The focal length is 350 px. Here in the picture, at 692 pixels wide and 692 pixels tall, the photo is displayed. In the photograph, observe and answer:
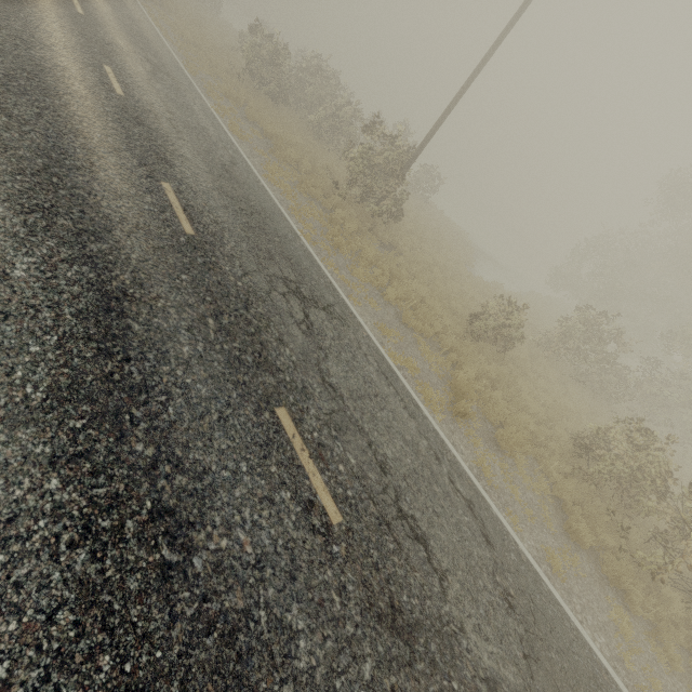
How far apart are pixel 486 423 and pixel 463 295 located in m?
8.07

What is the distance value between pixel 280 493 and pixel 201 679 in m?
1.74

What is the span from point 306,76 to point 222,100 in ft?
35.0

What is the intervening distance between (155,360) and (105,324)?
77 centimetres

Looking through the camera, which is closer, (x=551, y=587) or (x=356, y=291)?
(x=551, y=587)

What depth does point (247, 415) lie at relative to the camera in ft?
15.5

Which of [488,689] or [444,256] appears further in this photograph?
[444,256]

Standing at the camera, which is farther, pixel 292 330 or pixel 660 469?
pixel 660 469

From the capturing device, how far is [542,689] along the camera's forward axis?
455cm

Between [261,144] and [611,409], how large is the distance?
2025 cm

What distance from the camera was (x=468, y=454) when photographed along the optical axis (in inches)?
304

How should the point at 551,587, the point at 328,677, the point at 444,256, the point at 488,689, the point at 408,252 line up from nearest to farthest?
the point at 328,677 < the point at 488,689 < the point at 551,587 < the point at 408,252 < the point at 444,256

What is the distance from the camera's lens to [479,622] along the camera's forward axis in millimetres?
4668

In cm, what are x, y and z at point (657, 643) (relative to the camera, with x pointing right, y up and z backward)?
(637, -609, -707)

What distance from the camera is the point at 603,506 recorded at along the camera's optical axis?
900cm

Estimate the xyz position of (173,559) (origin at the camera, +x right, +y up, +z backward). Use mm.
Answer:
(-1621, -2007, -3252)

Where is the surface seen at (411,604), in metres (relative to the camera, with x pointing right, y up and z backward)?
(0.81, -3.19, -4.26)

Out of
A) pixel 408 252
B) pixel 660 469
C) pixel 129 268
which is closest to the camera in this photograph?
pixel 129 268

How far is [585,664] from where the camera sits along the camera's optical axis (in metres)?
5.34

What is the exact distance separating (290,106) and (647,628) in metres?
27.4

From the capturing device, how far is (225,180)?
30.9 feet

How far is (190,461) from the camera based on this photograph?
3.92 metres
